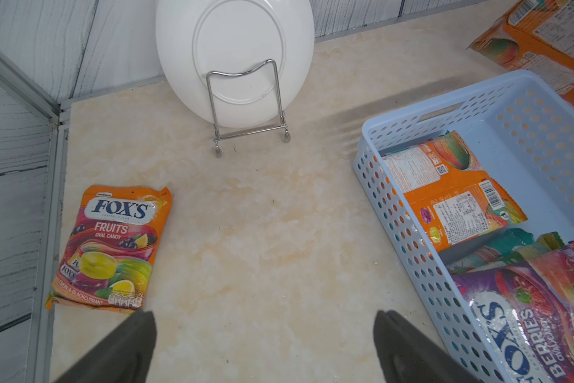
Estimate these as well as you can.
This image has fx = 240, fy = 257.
The orange candy bag at (103, 277), relative to the gripper: left side or right side?
Left.

The white plate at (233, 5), relative to the gripper: left side or right side?
Left.

Report the distance the orange candy bag at (103, 277) lies ahead of the fingertips along the gripper's heading.
153 mm.

how far forward along the gripper's pointing direction is the white plate relative to the finger tips
249 mm.

